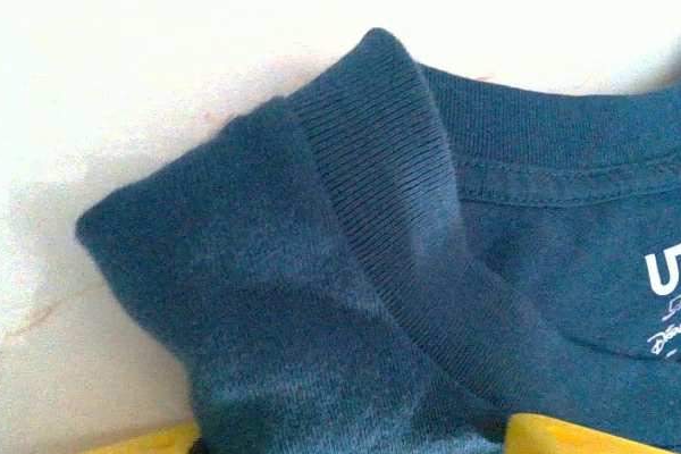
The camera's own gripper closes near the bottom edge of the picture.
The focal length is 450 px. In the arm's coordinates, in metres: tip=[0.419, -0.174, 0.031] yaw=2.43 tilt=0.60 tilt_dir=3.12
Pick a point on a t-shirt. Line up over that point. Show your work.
T-shirt: at (368, 342)
Spot straight below the gripper: (364, 437)
Error right in the picture ≈ -0.006 m
Error up in the picture ≈ 0.024 m
Picture right, in the arm's axes = (cos(yaw), sin(yaw)) = (cos(2.43), sin(2.43)) = (-0.757, 0.653)
Picture up, in the arm's axes = (-sin(yaw), cos(yaw)) = (-0.653, -0.757)
Move = error right × picture right + error up × picture up = -0.006 × (-0.757, 0.653) + 0.024 × (-0.653, -0.757) = (-0.011, -0.022) m
New position = tip + move = (0.419, -0.174) + (-0.011, -0.022) = (0.408, -0.196) m
Length of the move = √((-0.011)² + (-0.022)²) = 0.025 m
Lined up before the move (within 0.02 m)? 0.025 ≥ 0.02, so no
